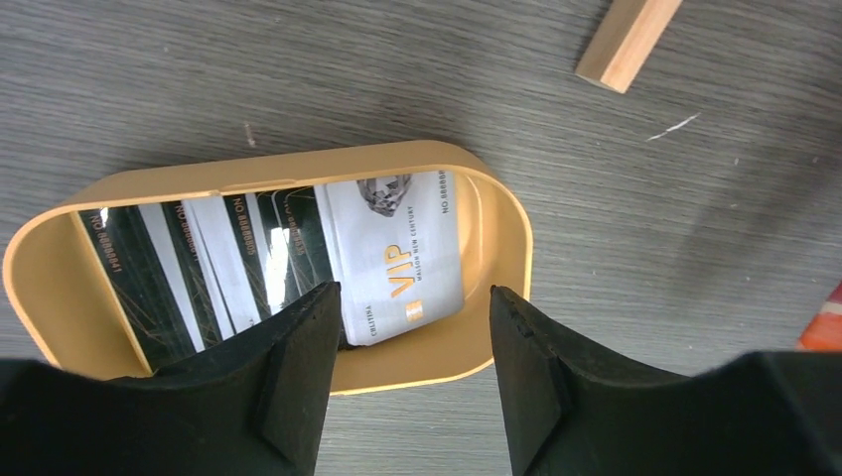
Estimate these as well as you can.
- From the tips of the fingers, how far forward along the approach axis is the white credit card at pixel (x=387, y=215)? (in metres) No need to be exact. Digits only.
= 0.04
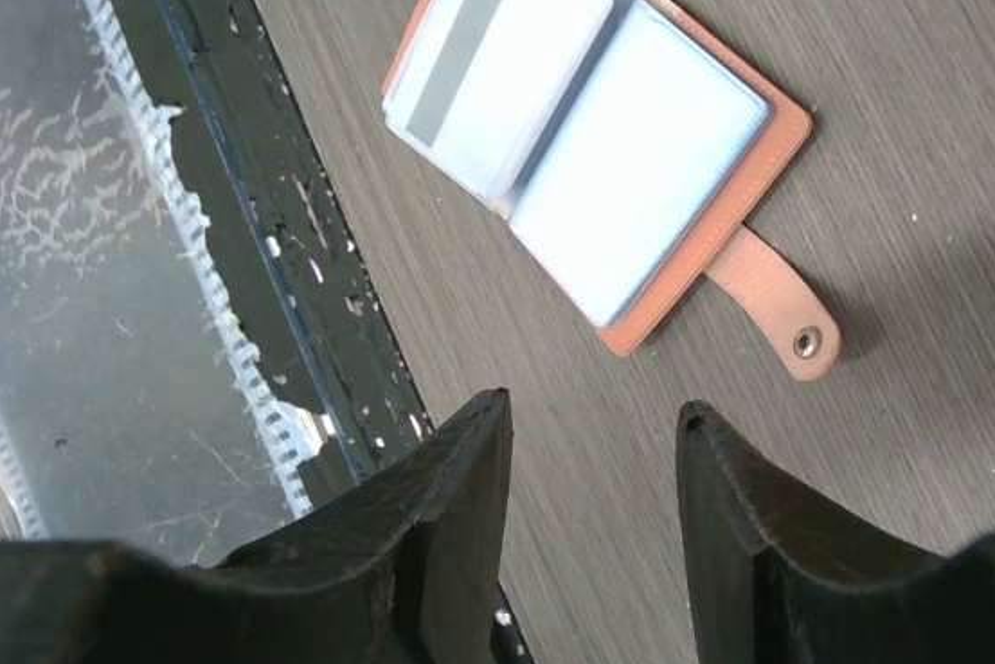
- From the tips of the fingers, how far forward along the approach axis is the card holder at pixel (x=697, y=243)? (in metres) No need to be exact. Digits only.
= 0.10
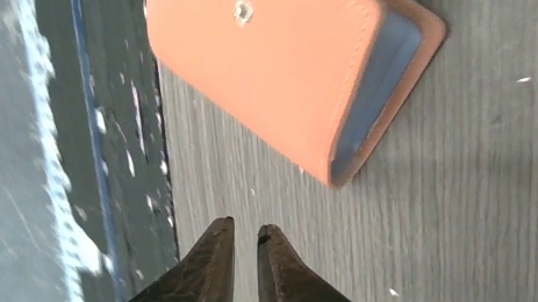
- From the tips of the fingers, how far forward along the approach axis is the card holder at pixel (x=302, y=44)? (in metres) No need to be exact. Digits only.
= 0.05
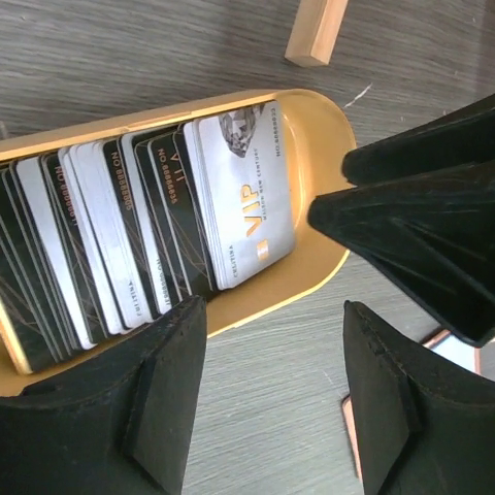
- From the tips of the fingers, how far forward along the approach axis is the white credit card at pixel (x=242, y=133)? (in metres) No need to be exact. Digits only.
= 0.10
